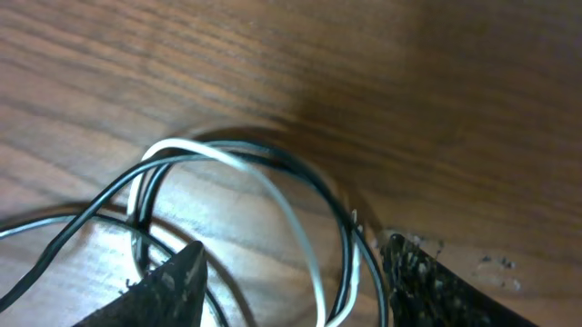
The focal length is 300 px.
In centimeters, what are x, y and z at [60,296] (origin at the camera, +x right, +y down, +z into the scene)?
(-11.0, 6.5, 14.1)

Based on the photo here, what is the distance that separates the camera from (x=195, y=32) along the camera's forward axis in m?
0.127

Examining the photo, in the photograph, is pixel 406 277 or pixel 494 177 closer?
pixel 406 277

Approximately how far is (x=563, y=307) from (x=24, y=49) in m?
0.288

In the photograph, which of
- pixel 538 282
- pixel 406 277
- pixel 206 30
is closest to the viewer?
pixel 406 277

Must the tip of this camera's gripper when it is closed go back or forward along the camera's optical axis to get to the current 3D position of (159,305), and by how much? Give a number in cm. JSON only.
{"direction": "back", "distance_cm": 3.4}

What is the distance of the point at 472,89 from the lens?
13.6 centimetres

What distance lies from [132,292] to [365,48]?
0.125 meters

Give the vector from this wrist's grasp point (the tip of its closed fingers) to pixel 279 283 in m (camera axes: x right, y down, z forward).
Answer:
(-0.004, 0.025, 0.051)

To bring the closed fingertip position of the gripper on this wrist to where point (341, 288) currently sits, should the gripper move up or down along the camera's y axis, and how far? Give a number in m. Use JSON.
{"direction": "down", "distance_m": 0.028}

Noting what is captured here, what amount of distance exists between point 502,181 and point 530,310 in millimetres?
73

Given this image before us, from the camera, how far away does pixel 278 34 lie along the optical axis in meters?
0.129

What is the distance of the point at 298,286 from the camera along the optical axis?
146 millimetres

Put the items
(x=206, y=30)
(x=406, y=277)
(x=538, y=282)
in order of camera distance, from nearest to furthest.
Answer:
(x=406, y=277) < (x=206, y=30) < (x=538, y=282)

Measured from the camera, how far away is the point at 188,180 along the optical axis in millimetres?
136

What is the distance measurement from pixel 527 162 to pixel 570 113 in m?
0.030

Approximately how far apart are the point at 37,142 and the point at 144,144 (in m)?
0.047

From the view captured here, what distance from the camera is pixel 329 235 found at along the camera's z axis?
0.143m

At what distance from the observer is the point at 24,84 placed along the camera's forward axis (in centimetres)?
12.7

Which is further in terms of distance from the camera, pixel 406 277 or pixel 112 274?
pixel 112 274

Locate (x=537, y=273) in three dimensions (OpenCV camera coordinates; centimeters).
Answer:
(12.9, 5.8, 15.1)

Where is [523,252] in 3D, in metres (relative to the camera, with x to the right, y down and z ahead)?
(0.120, 0.046, 0.149)

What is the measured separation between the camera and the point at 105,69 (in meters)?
0.128

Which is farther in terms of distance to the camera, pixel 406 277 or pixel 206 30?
pixel 206 30

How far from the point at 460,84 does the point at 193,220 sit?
14.0 cm

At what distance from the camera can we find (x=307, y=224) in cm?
14.2

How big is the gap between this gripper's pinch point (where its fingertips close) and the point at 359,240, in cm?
5.9
